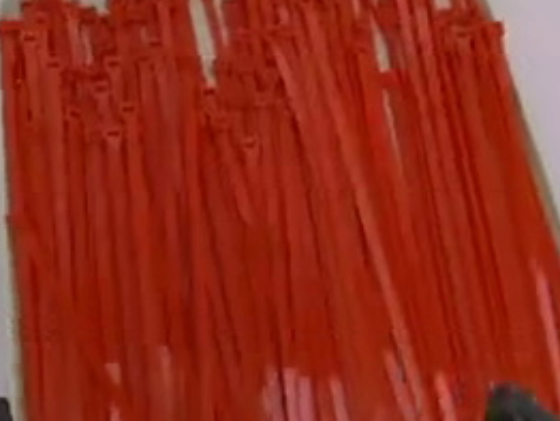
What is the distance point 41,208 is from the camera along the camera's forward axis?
40.1 centimetres

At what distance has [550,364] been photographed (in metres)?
0.386

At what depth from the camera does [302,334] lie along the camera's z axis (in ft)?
1.264

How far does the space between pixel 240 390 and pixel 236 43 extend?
0.589 ft

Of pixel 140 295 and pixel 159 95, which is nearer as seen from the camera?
pixel 140 295

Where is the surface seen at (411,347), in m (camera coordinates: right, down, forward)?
(0.058, 0.060, 0.384)

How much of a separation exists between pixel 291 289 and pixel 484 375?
9.3cm

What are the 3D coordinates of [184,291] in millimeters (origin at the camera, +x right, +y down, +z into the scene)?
(-45, 37, 392)

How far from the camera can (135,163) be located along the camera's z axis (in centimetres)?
40.6

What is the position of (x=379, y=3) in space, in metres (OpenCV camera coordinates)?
(0.054, -0.113, 0.448)

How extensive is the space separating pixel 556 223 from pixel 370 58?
0.123m

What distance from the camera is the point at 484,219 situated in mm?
407

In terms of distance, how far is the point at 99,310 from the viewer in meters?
0.387

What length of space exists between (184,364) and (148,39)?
17.2cm

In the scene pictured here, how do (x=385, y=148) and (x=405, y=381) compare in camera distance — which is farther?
(x=385, y=148)

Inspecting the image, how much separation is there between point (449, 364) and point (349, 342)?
0.151 feet

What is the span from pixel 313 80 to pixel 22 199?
156 mm

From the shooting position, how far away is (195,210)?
15.81 inches

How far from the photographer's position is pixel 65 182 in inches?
15.91

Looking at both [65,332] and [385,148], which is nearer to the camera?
[65,332]

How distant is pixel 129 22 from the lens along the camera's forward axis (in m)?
0.439
